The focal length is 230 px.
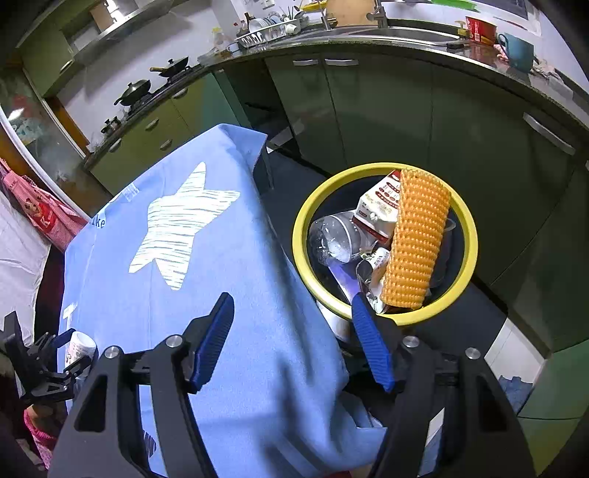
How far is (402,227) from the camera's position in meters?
0.208

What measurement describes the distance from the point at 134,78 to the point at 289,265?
232.5 centimetres

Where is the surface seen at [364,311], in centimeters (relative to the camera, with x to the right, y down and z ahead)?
(3.5, 3.4, 10.1)

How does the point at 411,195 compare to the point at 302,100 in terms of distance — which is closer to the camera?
the point at 411,195

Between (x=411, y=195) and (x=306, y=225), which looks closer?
(x=411, y=195)

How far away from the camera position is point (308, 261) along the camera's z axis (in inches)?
10.55

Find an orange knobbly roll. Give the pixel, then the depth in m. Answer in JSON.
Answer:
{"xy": [418, 242], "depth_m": 0.202}

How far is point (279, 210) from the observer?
4.182 ft

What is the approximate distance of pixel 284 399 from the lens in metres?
0.146

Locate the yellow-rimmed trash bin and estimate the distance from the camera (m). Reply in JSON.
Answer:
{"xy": [300, 228], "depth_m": 0.289}

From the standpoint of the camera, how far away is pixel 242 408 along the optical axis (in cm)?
14.9

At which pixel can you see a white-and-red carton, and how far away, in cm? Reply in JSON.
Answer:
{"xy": [379, 209], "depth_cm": 23.4}

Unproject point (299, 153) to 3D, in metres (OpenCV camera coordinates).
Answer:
(0.054, -0.551, 1.337)

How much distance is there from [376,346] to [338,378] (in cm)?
13.2

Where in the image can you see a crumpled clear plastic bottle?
[331, 239]

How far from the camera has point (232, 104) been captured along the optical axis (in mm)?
1561

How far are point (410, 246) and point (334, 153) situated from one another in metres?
0.926

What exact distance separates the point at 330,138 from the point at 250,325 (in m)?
0.960

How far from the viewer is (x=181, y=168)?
0.391 metres

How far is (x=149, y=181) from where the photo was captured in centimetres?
41.3

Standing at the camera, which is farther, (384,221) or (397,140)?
(397,140)
